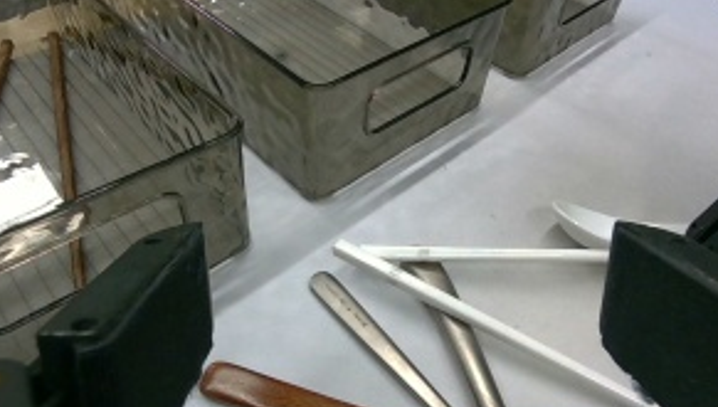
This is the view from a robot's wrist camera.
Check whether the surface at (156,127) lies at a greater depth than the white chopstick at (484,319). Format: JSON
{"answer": true}
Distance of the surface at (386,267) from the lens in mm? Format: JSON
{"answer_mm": 256}
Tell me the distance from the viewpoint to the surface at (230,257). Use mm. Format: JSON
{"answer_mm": 265}
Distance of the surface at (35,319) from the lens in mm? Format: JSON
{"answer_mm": 202}
